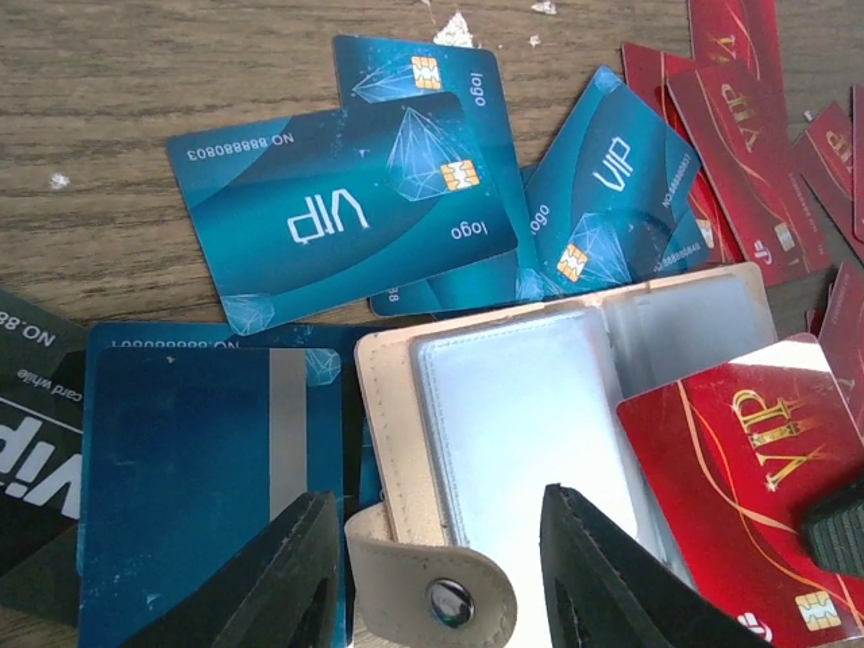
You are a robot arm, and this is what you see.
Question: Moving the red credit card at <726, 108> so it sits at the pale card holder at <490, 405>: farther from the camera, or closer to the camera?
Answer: Closer

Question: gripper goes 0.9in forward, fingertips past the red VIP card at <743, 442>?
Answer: No

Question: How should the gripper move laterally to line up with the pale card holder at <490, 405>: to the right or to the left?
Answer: Right

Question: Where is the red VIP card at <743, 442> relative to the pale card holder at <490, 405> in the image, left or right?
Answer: Right

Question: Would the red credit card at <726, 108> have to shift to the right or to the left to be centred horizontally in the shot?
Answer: Left

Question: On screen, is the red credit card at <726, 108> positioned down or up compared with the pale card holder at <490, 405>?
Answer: Up

